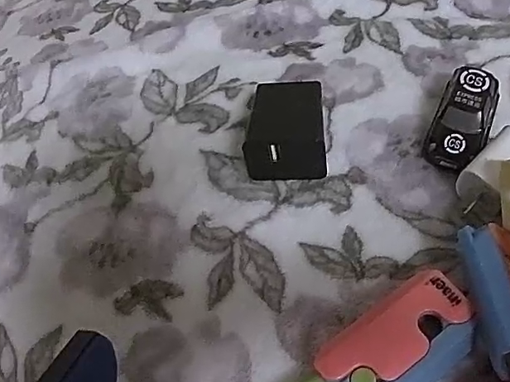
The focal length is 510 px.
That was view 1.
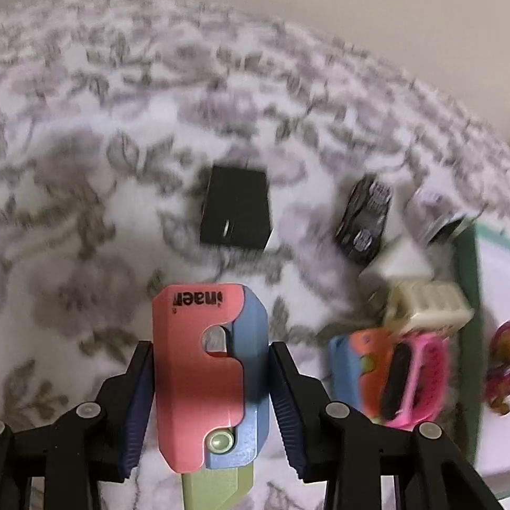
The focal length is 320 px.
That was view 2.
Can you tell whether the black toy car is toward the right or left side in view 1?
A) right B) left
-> A) right
